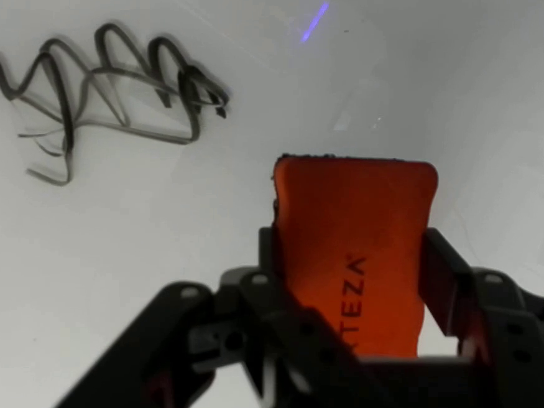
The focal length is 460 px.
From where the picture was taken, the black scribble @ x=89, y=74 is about 9 inches away.
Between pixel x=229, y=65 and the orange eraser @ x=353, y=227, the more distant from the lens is pixel x=229, y=65.
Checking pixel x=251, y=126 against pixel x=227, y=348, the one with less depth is pixel x=227, y=348.
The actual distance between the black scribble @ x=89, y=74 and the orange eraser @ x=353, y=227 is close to 6 inches.
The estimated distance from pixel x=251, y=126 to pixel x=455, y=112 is 4 inches.
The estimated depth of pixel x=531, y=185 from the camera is 9 inches.
